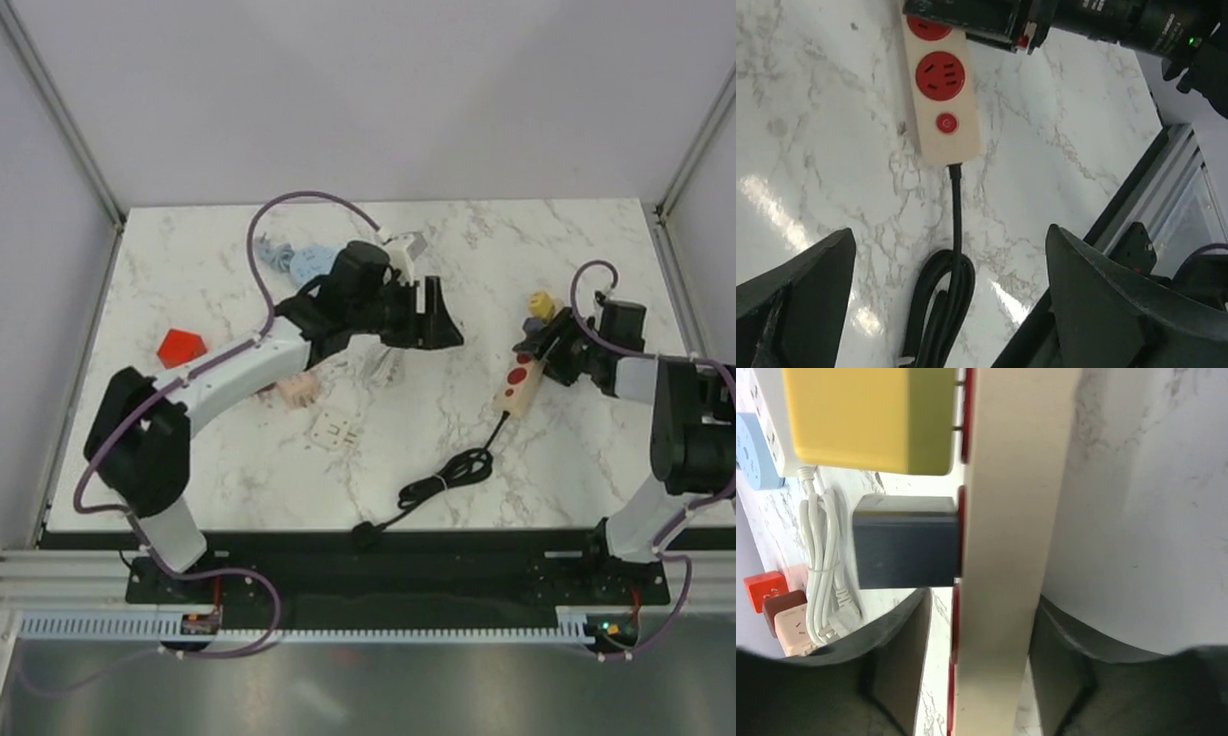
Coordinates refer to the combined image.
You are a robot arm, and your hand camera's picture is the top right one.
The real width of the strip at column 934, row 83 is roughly 47 mm.
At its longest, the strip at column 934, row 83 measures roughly 97 mm.
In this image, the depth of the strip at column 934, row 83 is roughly 329 mm.
